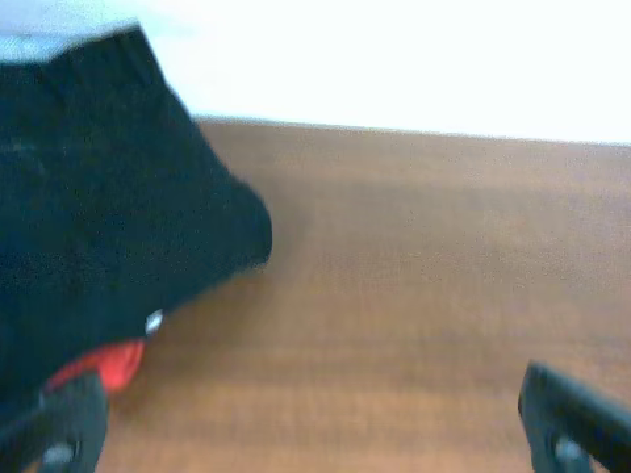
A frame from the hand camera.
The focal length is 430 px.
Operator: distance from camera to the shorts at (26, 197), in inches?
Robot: Approx. 9.5in.
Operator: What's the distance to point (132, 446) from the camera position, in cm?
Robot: Approx. 29.4cm.
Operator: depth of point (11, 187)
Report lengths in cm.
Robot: Approx. 24.1cm.
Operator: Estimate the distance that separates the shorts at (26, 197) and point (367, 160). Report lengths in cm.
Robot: Approx. 40.9cm.
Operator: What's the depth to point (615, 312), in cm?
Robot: Approx. 40.6cm.
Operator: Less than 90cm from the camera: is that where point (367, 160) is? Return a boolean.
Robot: True
